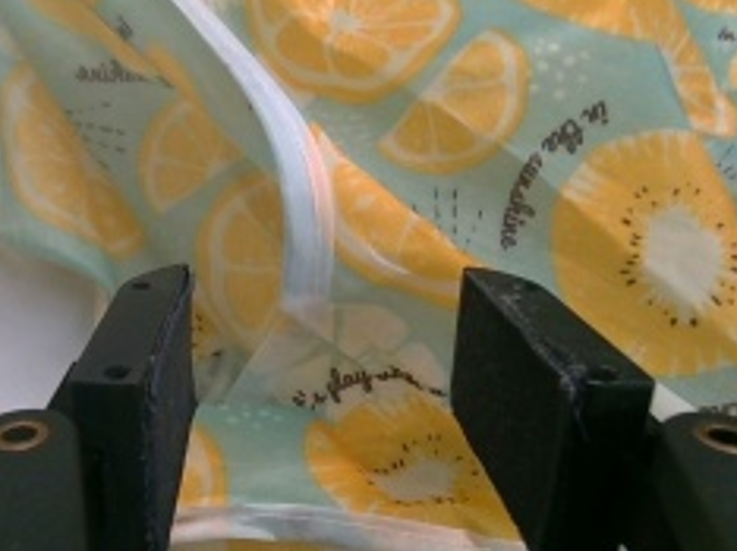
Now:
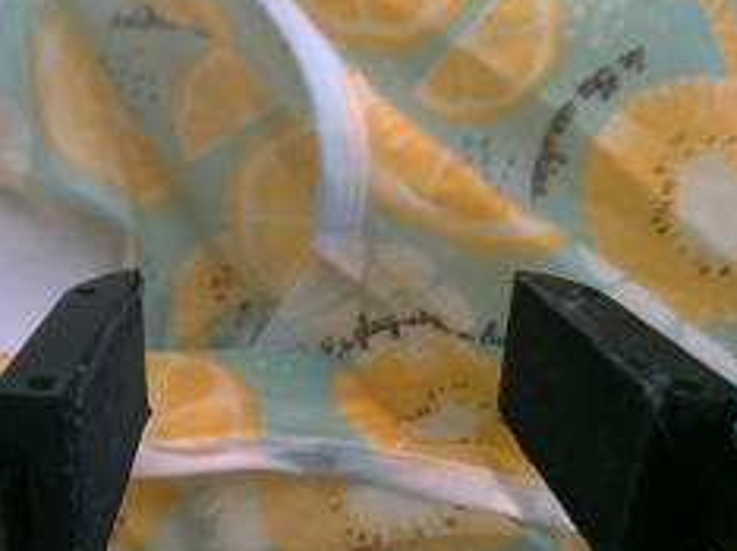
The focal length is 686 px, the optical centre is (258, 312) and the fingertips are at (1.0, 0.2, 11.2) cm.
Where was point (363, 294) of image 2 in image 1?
[334, 350]
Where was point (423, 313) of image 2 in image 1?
[395, 369]
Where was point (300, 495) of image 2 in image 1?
out of view
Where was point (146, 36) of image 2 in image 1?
[112, 89]
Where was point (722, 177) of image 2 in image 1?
[688, 229]
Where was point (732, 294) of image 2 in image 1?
[701, 345]
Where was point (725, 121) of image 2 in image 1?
[690, 172]
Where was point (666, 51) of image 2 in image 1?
[629, 104]
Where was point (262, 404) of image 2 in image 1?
[233, 467]
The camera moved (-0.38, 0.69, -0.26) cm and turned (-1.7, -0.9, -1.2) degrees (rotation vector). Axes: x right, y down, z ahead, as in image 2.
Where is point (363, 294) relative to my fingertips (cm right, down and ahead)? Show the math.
Same point in image 1: (334, 350)
Lens distortion: small
Corrected for the turn = (334, 350) rotated by (1.7, 0.9, 1.2) degrees = (344, 331)
Disparity in y = 331 - 294 = 37 px
Pixels from centre = 331 - 312 = 19 px
Depth = (focal length * move down - pixels from centre * move ahead) / disparity = (686 * 0.69 - 19 * (-0.26)) / 37 = (473.34 - (-4.94)) / 37 = 478.28 / 37 = 12.9 cm
Right of the camera = (x - centre x) * depth / focal length = (363 - 258) * 12.9 / 686 = 2.0 cm
Down from the camera = (y - centre y) * depth / focal length = (294 - 312) * 12.9 / 686 = -0.3 cm
Offset = (right, down, depth) - fingertips = (2.0, -0.3, 12.9) - (1.0, 0.2, 11.2) = (1.0, -0.5, 1.7) cm
Between the fingers? no
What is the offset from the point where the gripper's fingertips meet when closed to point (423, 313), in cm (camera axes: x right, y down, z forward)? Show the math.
Same point in image 1: (395, 369)
Lens distortion: small
Corrected for the turn = (395, 369) rotated by (1.7, 0.9, 1.2) degrees = (405, 352)
Disparity in y = 352 - 313 = 39 px
Pixels from centre = 352 - 312 = 40 px
Depth = (focal length * move down - pixels from centre * move ahead) / disparity = (686 * 0.69 - 40 * (-0.26)) / 39 = (473.34 - (-10.4)) / 39 = 483.74 / 39 = 12.4 cm
Right of the camera = (x - centre x) * depth / focal length = (423 - 258) * 12.4 / 686 = 3.0 cm
Down from the camera = (y - centre y) * depth / focal length = (313 - 312) * 12.4 / 686 = 0.0 cm
Offset = (right, down, depth) - fingertips = (3.0, 0.0, 12.4) - (1.0, 0.2, 11.2) = (2.0, -0.2, 1.2) cm
Between the fingers? maybe
